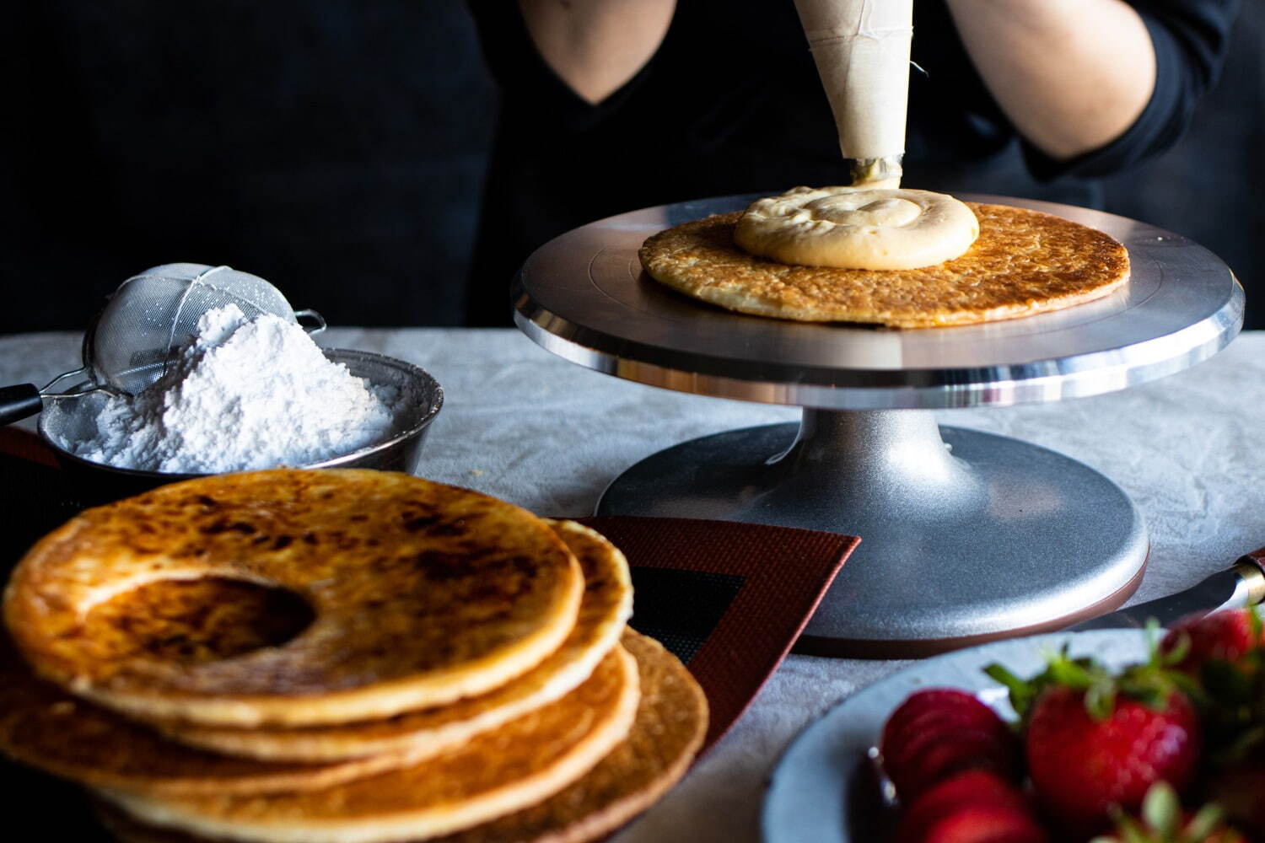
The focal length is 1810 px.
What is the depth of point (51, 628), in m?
0.557
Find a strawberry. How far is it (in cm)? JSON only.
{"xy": [944, 741], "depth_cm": 54.5}
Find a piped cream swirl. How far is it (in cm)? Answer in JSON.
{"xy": [858, 228], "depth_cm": 73.7}
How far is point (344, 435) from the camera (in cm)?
73.9
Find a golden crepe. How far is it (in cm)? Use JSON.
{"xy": [901, 298], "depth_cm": 69.0}
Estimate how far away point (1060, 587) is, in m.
0.702
